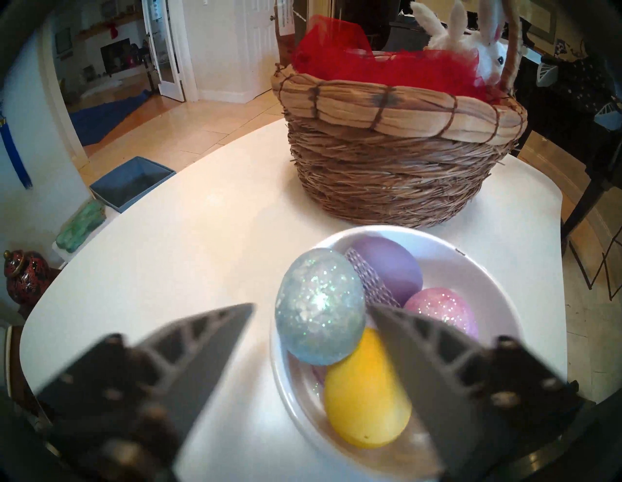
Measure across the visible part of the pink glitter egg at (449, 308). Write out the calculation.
True span ≈ 3.4 cm
Edges: (413, 294), (474, 319)
Apparent span = √((474 − 413)² + (319 − 294)²) = 66 px
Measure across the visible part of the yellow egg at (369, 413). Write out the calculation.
True span ≈ 4.0 cm
Edges: (344, 358), (385, 445)
Apparent span = √((385 − 344)² + (445 − 358)²) = 96 px
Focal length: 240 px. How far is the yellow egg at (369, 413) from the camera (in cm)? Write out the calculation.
Depth = focal length × true span / apparent span = 240 × 4.0 / 96 = 10.0 cm
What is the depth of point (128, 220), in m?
0.232
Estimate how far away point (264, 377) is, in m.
0.143
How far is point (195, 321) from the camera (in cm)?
8.8
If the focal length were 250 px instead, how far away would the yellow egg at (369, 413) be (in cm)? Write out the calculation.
Depth = focal length × true span / apparent span = 250 × 4.0 / 96 = 10.4 cm
